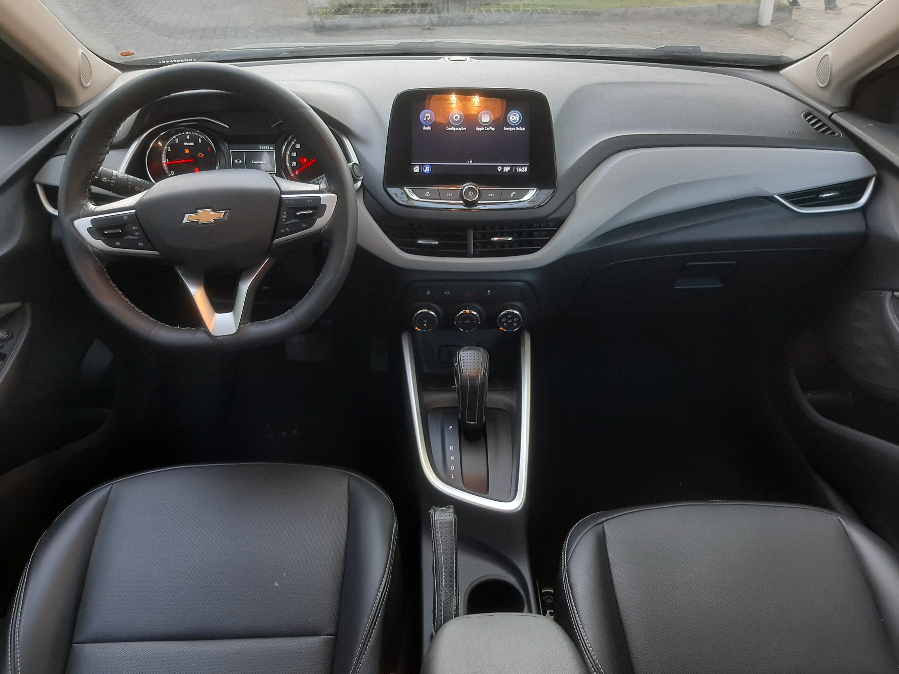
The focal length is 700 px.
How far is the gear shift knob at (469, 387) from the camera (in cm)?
104.5
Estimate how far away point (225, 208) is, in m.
0.853
